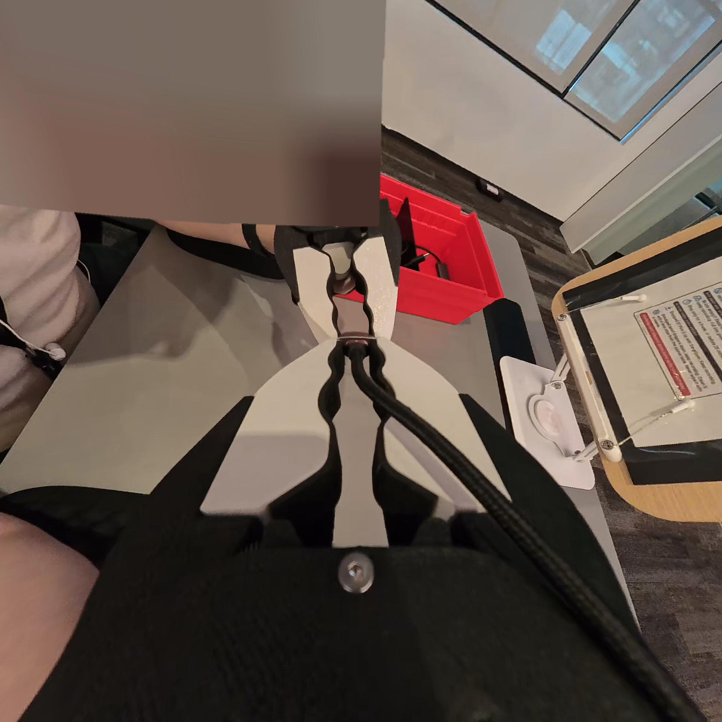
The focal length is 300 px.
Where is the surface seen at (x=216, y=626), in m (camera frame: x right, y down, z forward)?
(-0.021, 0.039, 0.044)

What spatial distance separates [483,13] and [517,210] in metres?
1.44

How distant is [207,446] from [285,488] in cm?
2.6

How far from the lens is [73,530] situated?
0.778 ft

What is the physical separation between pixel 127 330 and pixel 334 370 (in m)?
0.34

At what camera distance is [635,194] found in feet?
8.41

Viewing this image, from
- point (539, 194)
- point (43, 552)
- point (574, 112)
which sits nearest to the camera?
point (43, 552)

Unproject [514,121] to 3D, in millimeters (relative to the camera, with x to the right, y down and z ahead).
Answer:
(1255, -1959, 2476)

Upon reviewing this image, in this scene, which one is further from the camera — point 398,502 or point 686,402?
point 686,402

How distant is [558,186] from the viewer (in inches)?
113.28

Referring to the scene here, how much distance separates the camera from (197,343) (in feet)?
1.19

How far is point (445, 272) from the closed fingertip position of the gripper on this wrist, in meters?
0.53

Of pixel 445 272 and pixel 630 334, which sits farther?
pixel 445 272

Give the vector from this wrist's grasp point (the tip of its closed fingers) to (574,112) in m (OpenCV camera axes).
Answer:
(1.695, -1.971, 2.264)

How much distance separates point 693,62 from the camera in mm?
2174

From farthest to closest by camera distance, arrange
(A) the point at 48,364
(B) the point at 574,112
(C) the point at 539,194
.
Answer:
(C) the point at 539,194 > (B) the point at 574,112 > (A) the point at 48,364

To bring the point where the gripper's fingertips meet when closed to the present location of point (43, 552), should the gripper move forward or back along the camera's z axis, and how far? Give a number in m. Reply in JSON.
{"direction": "forward", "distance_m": 0.045}

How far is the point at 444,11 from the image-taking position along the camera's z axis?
201.1cm

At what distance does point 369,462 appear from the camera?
37.9 centimetres

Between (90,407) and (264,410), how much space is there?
0.31 metres

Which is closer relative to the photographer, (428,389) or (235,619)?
(235,619)

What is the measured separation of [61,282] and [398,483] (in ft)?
1.30

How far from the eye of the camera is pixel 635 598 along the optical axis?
133.1cm

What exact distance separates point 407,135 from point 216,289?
2898mm

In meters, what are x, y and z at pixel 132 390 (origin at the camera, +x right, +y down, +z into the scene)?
(-0.237, 0.031, 0.314)

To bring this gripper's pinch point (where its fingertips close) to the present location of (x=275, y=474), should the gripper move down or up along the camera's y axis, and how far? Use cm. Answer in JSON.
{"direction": "down", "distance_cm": 3.3}

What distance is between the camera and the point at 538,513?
0.06 metres
